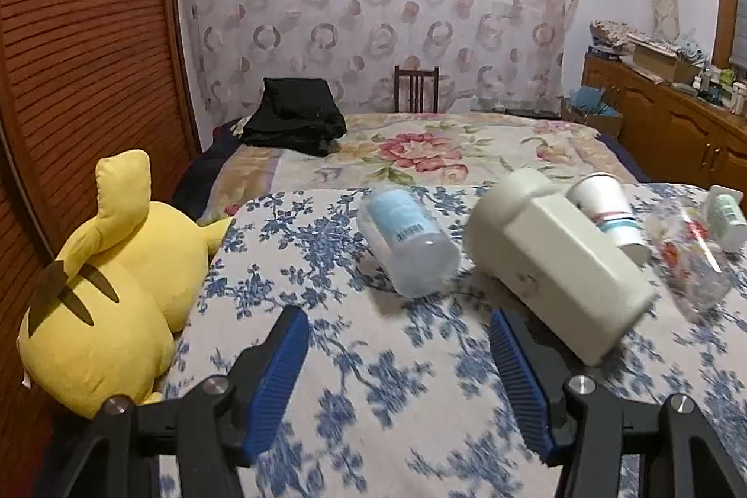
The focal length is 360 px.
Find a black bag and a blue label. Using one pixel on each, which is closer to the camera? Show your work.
Black bag: at (298, 116), depth ≈ 110.5 cm
Blue label: at (408, 234), depth ≈ 25.3 cm
Depths: 25.3 < 110.5
Answer: blue label
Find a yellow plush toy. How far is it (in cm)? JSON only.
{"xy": [115, 288], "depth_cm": 38.8}
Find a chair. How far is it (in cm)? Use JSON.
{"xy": [417, 89], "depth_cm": 199.2}
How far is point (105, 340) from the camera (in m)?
0.331
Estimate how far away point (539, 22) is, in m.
1.773
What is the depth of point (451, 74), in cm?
196.9
